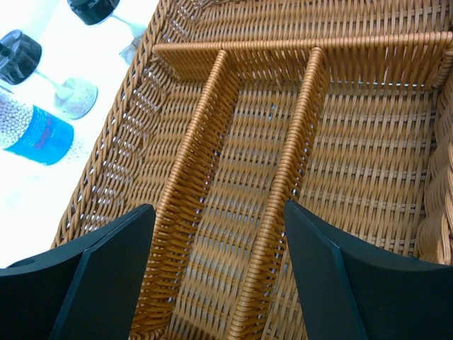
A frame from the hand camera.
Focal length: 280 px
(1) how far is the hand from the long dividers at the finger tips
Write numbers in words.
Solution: Ten centimetres
